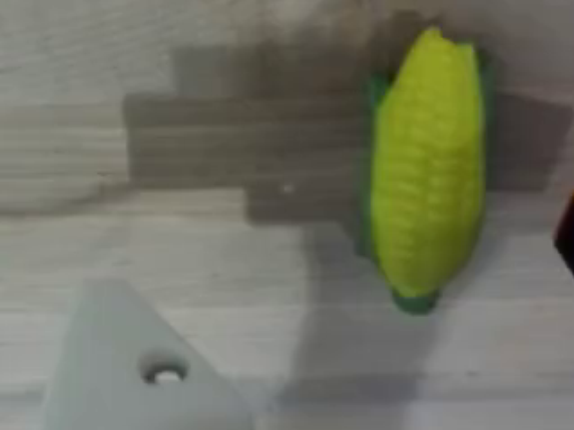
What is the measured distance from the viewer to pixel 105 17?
188 millimetres

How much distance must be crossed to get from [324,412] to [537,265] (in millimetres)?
107

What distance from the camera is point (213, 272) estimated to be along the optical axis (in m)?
0.237

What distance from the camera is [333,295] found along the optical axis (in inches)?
9.63

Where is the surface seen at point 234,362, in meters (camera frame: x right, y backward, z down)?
(-0.021, -0.262, 0.059)

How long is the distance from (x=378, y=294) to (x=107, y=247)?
0.101 metres

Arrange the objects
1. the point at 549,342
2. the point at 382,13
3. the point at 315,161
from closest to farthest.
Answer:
the point at 382,13 → the point at 315,161 → the point at 549,342

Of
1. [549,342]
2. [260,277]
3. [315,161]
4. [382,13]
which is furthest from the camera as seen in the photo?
[549,342]

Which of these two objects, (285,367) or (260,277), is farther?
(285,367)

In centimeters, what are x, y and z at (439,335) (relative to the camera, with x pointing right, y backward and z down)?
(5.9, -25.7, 4.7)

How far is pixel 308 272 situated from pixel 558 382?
4.63 inches

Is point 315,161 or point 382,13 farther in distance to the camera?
point 315,161

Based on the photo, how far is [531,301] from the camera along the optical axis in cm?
24.9

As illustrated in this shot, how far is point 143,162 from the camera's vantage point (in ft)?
0.697

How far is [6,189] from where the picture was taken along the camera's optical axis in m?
0.215

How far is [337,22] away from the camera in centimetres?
19.1

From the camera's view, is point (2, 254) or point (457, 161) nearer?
point (457, 161)

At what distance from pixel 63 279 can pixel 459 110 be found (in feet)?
0.500

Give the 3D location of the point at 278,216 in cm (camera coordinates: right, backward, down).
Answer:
(-0.3, -22.5, 0.1)

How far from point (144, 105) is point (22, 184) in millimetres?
52

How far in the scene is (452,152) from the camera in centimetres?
16.3

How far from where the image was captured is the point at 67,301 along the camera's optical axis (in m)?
0.242

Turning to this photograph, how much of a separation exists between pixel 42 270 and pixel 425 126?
5.83 inches
